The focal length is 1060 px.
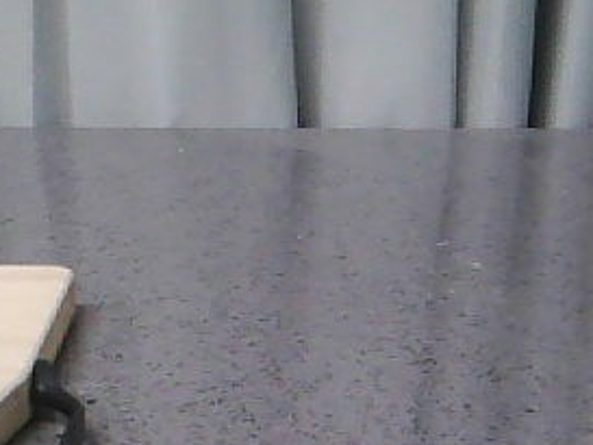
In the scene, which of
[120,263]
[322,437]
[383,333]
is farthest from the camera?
[120,263]

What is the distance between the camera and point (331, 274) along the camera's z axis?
19.27 inches

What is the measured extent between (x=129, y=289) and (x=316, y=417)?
0.14 m

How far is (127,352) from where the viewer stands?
40.4 centimetres

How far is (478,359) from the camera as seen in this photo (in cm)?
40.5

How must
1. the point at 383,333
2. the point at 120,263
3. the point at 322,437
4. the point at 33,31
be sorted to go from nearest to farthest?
the point at 322,437 < the point at 383,333 < the point at 120,263 < the point at 33,31

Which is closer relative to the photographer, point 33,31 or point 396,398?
point 396,398

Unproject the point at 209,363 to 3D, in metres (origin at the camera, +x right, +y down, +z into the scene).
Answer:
(-0.033, 0.053, 0.395)

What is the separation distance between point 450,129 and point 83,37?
26.9 cm

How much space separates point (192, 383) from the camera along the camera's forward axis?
14.92 inches

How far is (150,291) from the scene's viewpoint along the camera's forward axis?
46.4 cm

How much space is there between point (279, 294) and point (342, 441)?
131 mm

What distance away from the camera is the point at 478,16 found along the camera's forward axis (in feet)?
2.45

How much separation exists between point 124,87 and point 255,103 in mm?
95

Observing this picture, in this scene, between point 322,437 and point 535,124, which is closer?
point 322,437

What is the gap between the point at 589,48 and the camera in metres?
0.76

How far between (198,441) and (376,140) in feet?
1.39

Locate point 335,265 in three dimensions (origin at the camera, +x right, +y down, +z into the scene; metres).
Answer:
(0.018, 0.021, 0.502)

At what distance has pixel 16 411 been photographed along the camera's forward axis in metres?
0.34

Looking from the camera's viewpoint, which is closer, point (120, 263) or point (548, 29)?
point (120, 263)

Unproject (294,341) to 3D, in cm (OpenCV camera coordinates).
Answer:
(-0.1, 4.7, 41.7)

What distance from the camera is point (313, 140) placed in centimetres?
73.3

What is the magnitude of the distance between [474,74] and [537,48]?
0.05 m
